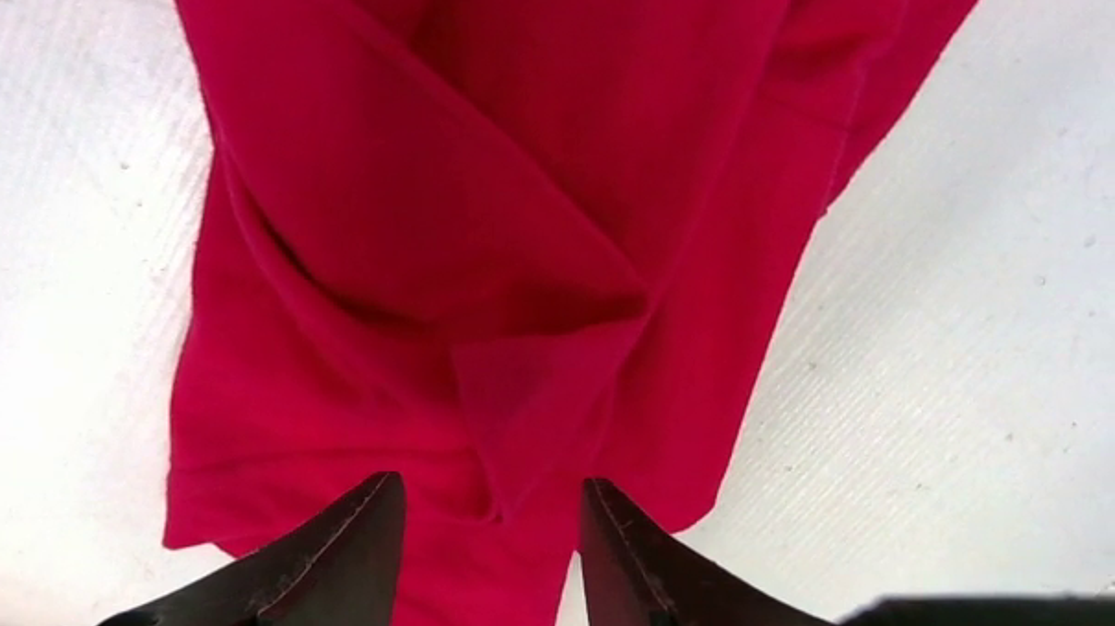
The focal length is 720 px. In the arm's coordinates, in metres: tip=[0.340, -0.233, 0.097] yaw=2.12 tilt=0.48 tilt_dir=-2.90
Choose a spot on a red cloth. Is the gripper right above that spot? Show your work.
Red cloth: at (518, 190)
Where the gripper would land: (468, 390)
Offset right in the picture ~ 0.014 m
Offset up in the picture ~ 0.052 m
Picture right, in the arm's axes = (cos(yaw), sin(yaw)) = (cos(2.12), sin(2.12)) = (-0.522, 0.853)
Picture up, in the arm's axes = (-sin(yaw), cos(yaw)) = (-0.853, -0.522)
Move = offset right * picture right + offset up * picture up = 0.014 * (-0.522, 0.853) + 0.052 * (-0.853, -0.522) = (-0.052, -0.015) m
New position = tip + move = (0.340, -0.233) + (-0.052, -0.015) = (0.288, -0.248) m
Length of the move = sqrt((-0.052)**2 + (-0.015)**2) = 0.054 m
Lined up (within 0.02 m)? 0.054 >= 0.02, so no
